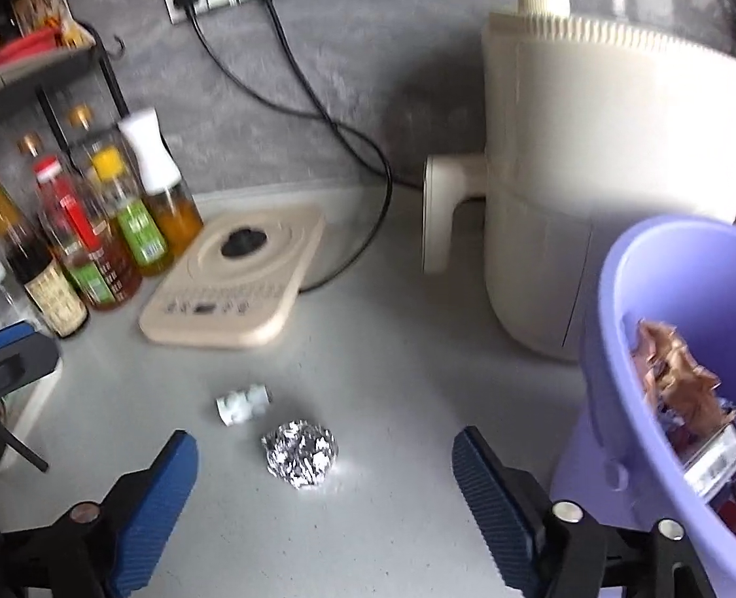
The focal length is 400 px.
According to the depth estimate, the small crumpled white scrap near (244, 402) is 28.8 cm from the camera.
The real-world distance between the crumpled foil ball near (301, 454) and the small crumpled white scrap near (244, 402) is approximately 7.5 cm.
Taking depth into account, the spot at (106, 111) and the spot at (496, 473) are 59.3 cm apart.
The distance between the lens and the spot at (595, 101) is 17.2 cm.
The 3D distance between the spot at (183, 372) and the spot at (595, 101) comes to 38.9 cm.
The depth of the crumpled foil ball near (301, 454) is 23.9 cm.
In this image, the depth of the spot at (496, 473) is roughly 8.6 cm.
